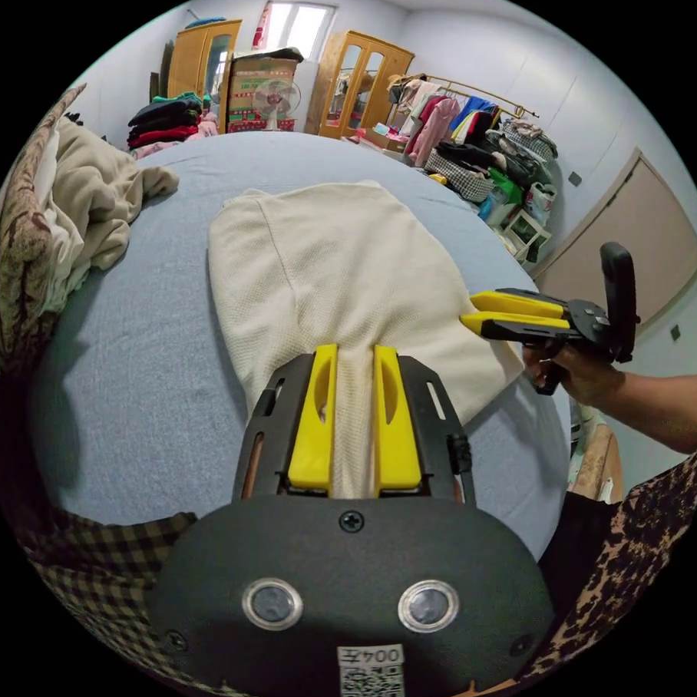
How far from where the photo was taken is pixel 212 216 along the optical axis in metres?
0.252

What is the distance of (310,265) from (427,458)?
7.94 inches

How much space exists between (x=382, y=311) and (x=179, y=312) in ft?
0.675

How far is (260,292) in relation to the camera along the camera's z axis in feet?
0.591

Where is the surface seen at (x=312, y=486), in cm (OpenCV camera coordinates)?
(-1.2, 4.4, 6.1)

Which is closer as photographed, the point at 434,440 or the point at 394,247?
the point at 434,440

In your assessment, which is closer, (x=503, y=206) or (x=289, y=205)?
(x=289, y=205)

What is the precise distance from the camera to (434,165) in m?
1.243

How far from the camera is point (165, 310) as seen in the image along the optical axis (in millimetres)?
173

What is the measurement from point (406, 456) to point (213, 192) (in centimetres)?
46.5

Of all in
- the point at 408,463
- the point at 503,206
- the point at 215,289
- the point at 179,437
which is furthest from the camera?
the point at 503,206

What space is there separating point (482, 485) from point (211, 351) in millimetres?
298

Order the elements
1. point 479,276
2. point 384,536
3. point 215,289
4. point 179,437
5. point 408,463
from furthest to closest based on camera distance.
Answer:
point 479,276
point 215,289
point 179,437
point 408,463
point 384,536

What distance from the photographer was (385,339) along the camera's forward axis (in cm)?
20.8

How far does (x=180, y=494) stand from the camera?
111 millimetres

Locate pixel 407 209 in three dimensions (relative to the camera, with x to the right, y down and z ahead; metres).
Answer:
(0.102, -0.241, 0.323)

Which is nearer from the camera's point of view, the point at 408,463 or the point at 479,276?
the point at 408,463

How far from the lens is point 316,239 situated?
0.754ft

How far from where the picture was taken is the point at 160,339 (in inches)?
6.27

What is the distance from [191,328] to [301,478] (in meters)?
0.185

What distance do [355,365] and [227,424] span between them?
11.5cm

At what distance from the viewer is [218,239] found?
0.183 metres

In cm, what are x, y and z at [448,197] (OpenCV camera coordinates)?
(30.1, -45.7, 52.1)
